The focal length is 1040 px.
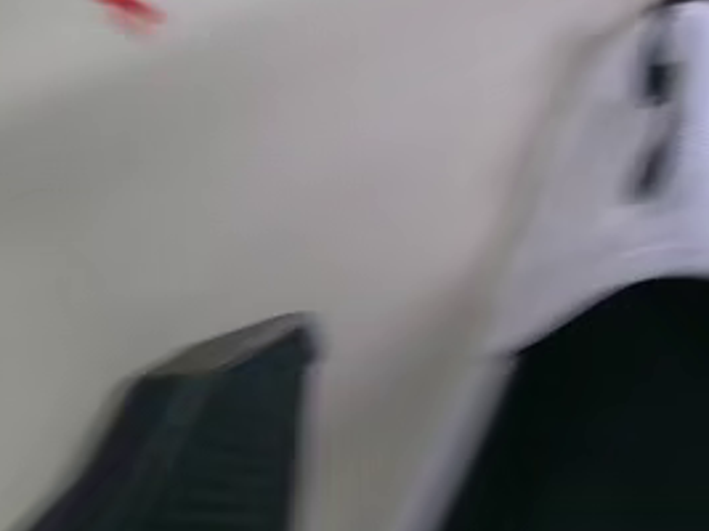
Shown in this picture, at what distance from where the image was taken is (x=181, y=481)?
2.97 inches

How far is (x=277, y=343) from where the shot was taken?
97mm

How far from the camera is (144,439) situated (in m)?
0.077

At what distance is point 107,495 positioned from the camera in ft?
0.239
